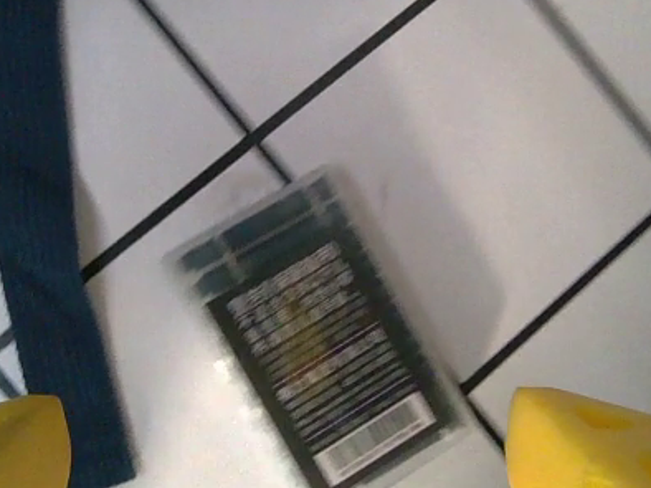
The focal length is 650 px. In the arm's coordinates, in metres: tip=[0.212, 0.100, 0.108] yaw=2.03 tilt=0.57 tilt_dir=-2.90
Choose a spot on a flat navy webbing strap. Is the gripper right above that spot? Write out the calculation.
Flat navy webbing strap: at (40, 194)
Where the gripper would land: (237, 339)
Error right in the picture ≈ -0.055 m
Error up in the picture ≈ 0.042 m
Picture right, in the arm's axes = (cos(yaw), sin(yaw)) = (cos(2.03), sin(2.03)) = (-0.443, 0.896)
Picture up, in the arm's axes = (-sin(yaw), cos(yaw)) = (-0.896, -0.443)
Move = error right · picture right + error up · picture up = -0.055 · (-0.443, 0.896) + 0.042 · (-0.896, -0.443) = (-0.013, -0.068) m
Goal = tip + move = (0.212, 0.100) + (-0.013, -0.068) = (0.199, 0.032) m
Distance to move = √((-0.013)² + (-0.068)²) = 0.069 m
Lined up (within 0.02 m)? 0.069 ≥ 0.02, so no
